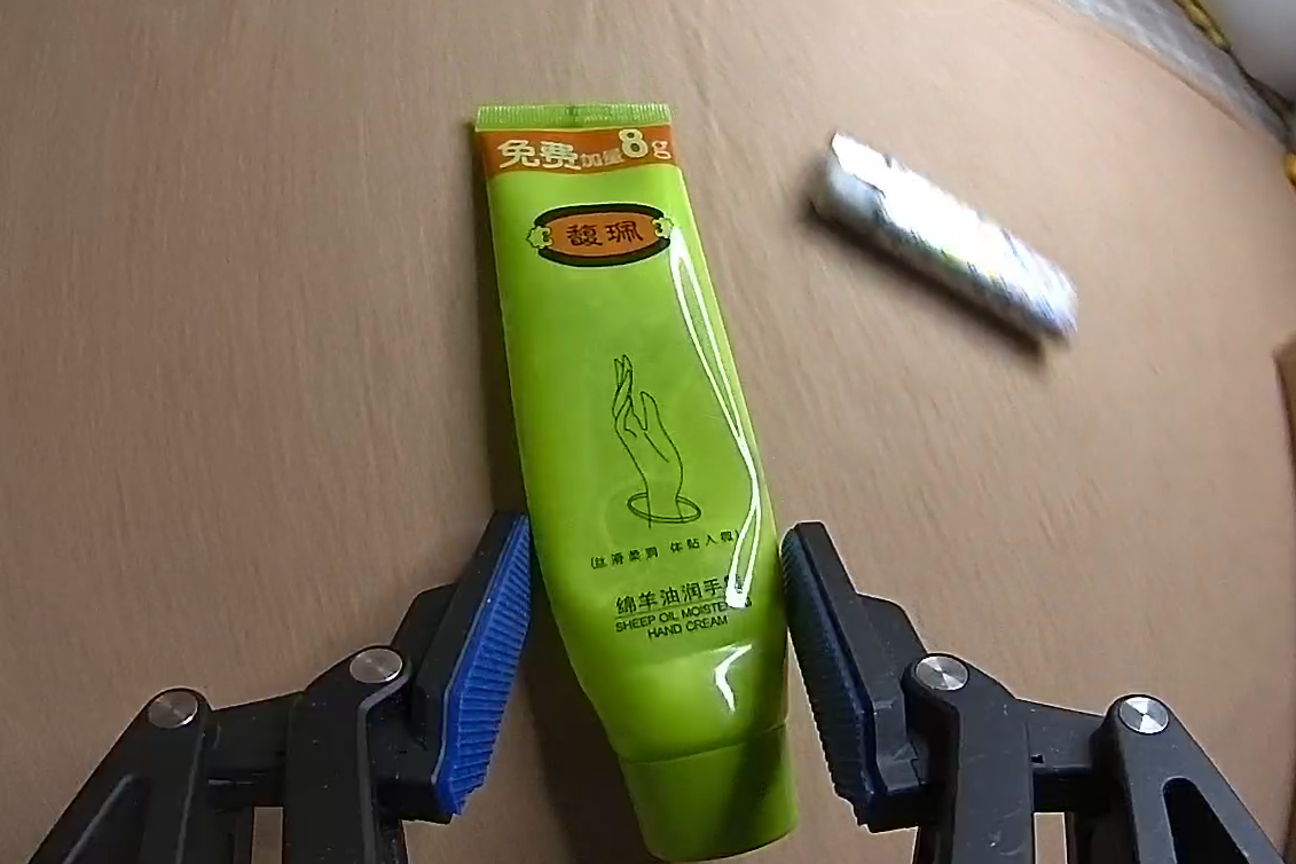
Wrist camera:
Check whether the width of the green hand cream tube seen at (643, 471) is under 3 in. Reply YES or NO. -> YES
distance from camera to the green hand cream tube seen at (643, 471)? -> around 4.7 in
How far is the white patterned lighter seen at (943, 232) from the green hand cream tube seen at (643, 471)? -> around 4.0 in
